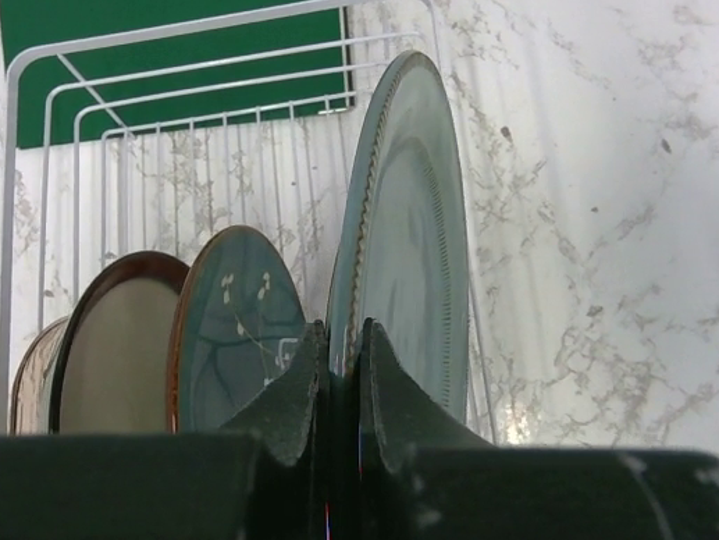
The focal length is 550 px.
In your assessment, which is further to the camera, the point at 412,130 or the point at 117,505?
the point at 412,130

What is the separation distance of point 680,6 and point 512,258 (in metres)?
0.268

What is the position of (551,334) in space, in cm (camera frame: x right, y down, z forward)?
(14.9, 5.0, 42.4)

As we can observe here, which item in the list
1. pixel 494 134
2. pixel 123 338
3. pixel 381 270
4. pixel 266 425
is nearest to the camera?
pixel 266 425

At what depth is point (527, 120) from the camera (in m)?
0.460

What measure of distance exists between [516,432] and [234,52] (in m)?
0.396

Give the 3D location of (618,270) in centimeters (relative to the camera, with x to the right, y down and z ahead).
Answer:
(20.3, 0.1, 42.9)

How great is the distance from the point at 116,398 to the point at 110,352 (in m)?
0.025

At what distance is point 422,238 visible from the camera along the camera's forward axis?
9.71 inches

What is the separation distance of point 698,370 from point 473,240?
0.194 metres

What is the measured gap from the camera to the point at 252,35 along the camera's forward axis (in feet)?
1.569

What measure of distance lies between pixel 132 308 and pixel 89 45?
20.4 centimetres

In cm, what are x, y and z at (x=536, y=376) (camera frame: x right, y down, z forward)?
(13.6, 8.2, 41.9)

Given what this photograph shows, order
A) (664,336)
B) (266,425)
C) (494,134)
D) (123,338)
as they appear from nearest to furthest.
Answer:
(266,425) → (123,338) → (664,336) → (494,134)

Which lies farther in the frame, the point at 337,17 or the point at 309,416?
the point at 337,17

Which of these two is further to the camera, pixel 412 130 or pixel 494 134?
pixel 494 134

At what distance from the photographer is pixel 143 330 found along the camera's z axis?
1.068ft

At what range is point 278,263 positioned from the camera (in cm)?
37.2

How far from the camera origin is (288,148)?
0.476 metres

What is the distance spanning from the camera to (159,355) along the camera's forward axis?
335mm

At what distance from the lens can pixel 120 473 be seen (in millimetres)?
33

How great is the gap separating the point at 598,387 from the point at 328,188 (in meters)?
0.266

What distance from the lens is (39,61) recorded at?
0.490 m
